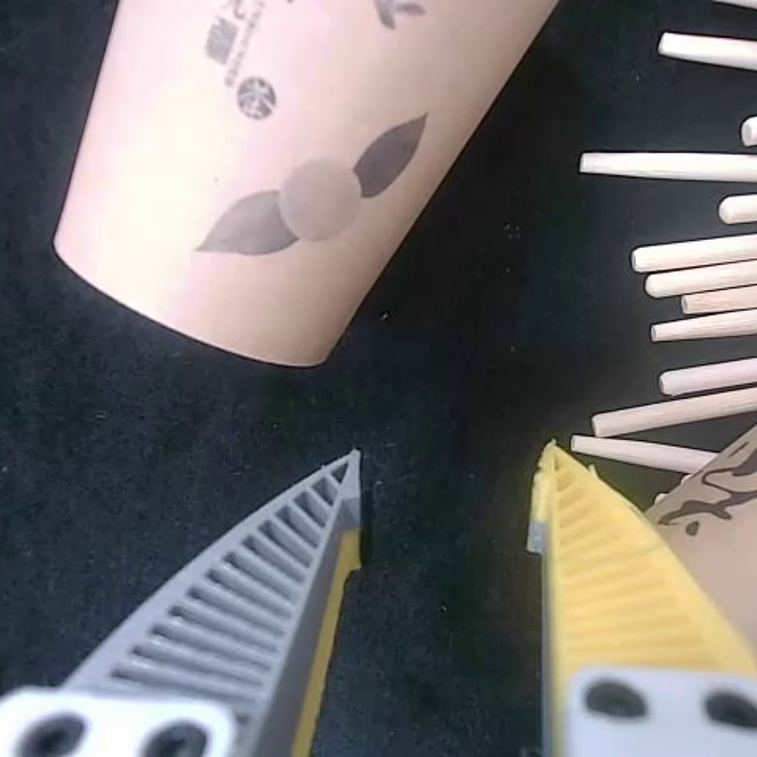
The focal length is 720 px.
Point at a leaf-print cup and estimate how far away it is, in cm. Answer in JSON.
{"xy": [292, 172], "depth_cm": 10.9}
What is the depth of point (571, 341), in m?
0.17
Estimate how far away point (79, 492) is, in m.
0.17
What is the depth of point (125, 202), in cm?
11.1
